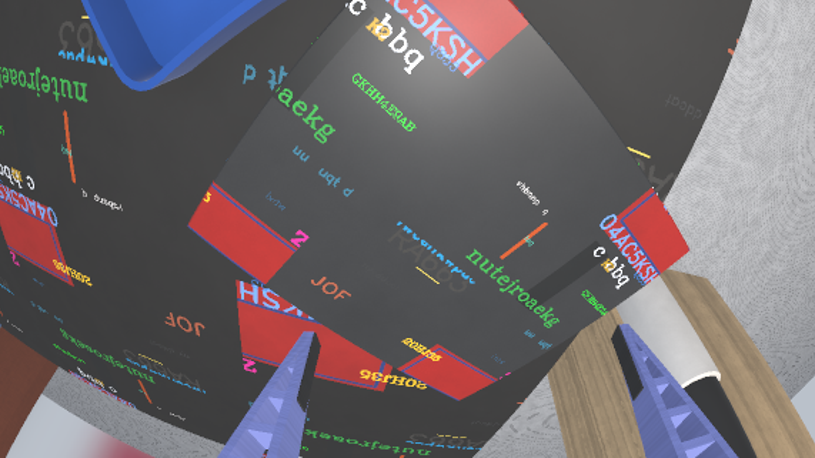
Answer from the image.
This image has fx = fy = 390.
The camera depth at the box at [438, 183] is 6.2 inches.
Along where the gripper points, the separation between its tips and the spot at [477, 348] is 2.2 inches.
To be in line with the box, the fingertips should slide 0.4 inches to the left.
